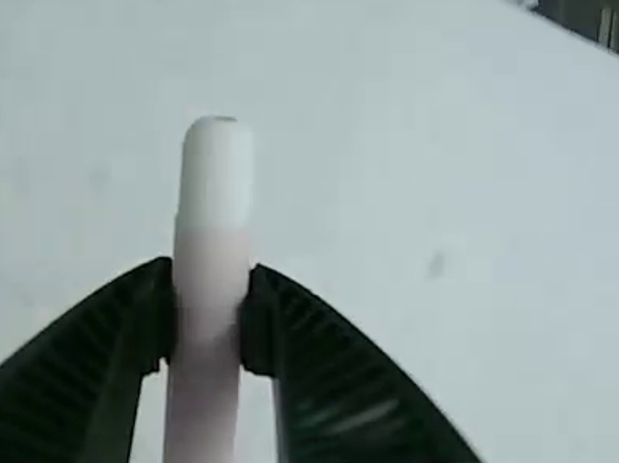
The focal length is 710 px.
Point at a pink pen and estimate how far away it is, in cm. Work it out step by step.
Pixel: (218, 164)
Edge pixels: (177, 338), (237, 341)
Apparent span = sqrt((237 - 177)^2 + (341 - 338)^2) = 60 px
Physical span: about 1.1 cm
Distance from the camera = focal length * physical span / apparent span = 710 * 1.1 / 60 = 13.0 cm
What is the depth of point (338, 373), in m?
0.104
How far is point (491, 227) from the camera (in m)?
0.392
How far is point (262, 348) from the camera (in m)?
0.124
